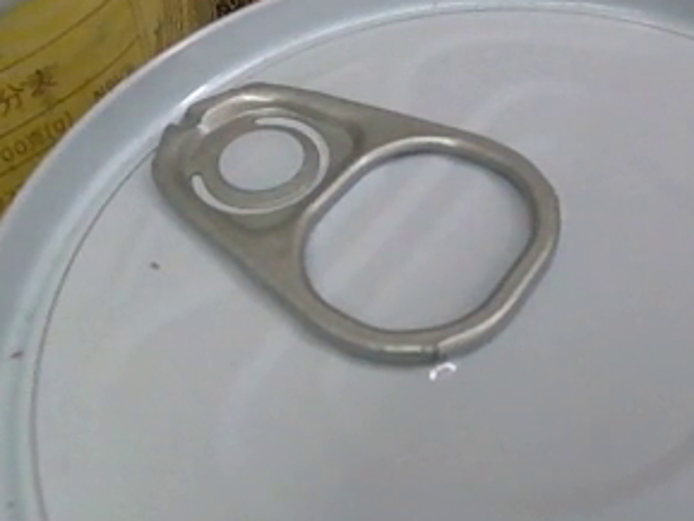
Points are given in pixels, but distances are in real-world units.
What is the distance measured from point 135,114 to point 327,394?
30 millimetres

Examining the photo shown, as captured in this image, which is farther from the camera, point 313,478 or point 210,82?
point 210,82

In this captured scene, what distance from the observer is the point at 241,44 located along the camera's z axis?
81 mm

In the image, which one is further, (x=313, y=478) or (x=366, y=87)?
(x=366, y=87)

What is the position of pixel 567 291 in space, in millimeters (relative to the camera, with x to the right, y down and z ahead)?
(15, 2, 64)

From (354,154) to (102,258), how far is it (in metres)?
0.019

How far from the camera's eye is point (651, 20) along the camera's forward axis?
0.081 metres

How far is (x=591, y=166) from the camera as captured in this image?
0.071 metres

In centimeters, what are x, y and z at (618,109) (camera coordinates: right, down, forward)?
(2.2, -1.2, 7.4)

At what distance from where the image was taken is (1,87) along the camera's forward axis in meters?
0.094

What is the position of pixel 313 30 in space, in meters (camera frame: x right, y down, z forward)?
(-0.003, -0.021, 0.083)

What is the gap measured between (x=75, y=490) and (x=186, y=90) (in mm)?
34

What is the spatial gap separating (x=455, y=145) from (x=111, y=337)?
2.8 centimetres

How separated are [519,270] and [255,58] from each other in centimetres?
3.2

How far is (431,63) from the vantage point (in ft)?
0.262

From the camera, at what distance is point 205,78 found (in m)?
0.080

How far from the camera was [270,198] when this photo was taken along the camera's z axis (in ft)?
0.231

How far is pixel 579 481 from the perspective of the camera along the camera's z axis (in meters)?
0.055

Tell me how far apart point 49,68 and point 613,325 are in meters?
0.063

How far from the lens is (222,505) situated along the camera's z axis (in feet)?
0.187

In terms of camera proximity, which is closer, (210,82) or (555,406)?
(555,406)
